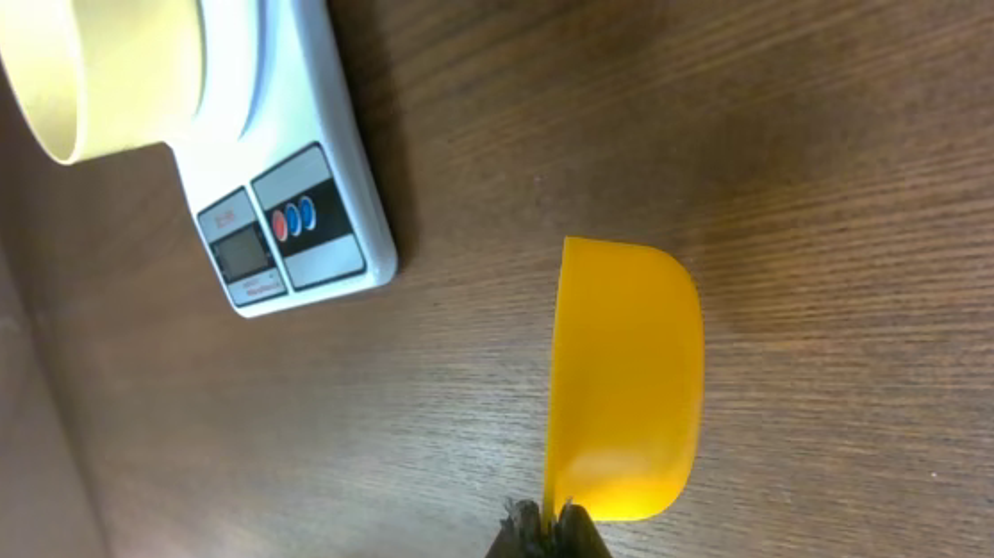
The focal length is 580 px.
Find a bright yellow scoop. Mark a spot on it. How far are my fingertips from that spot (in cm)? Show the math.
Where the fingertips would meet: at (556, 532), depth ≈ 9.5 cm
Bright yellow scoop: at (627, 368), depth ≈ 10.7 cm
Ahead = object depth - fingertip depth = 10.7 - 9.5 = 1.2 cm
Right of the fingertips ≈ 1.3 cm
Down from the fingertips ≈ -2.6 cm
Straight-line distance = √(ahead² + right² + down²) = √(1.2² + 1.3² + (-2.6)²) = 3.1 cm
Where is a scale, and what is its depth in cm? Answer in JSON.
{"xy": [279, 186], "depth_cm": 25.9}
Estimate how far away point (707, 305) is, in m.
0.168
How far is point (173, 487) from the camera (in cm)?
54.8
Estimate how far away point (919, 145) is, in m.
0.128
